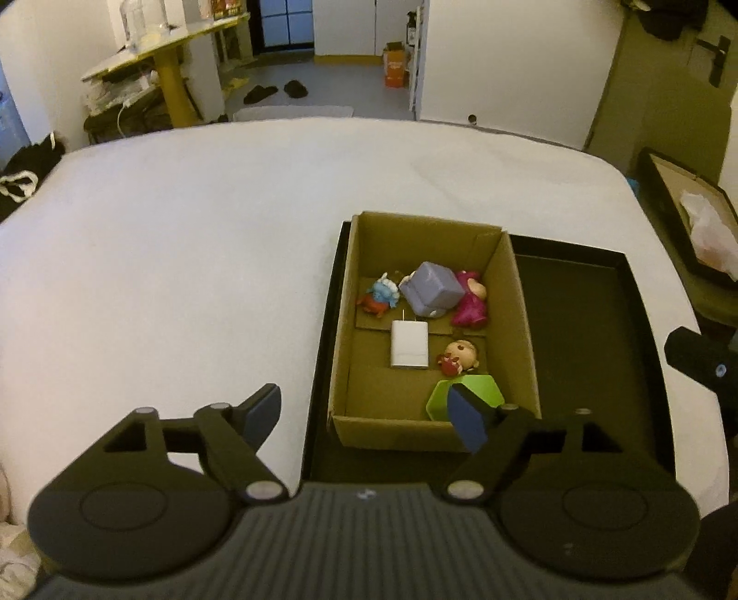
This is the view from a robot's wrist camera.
From the viewpoint of this photo, point column 398, row 15 is 1.715m away.
Point column 215, row 287 appears at a camera distance of 0.376m.
Of point column 266, row 271 and point column 538, row 356, the one farther from the camera is point column 266, row 271.
From where the picture was taken, point column 418, row 295 is about 0.316m away.
The real-world distance between point column 460, row 218 and point column 215, row 287 is approximately 0.327m.
The Euclidean distance from point column 538, row 356 to point column 104, row 311 measures 0.522m.
